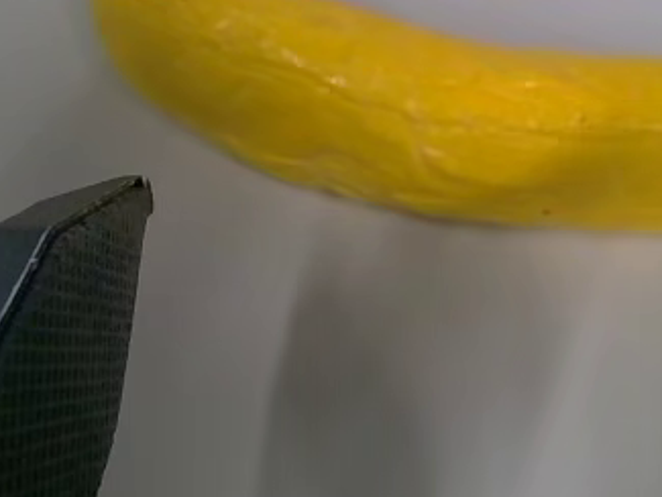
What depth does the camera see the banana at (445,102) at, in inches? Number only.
5.2
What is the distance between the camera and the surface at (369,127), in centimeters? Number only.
13.6
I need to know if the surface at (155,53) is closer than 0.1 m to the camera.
No.
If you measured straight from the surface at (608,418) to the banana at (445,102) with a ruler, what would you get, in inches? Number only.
2.2
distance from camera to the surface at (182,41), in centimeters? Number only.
14.5
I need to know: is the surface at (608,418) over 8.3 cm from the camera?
Yes.
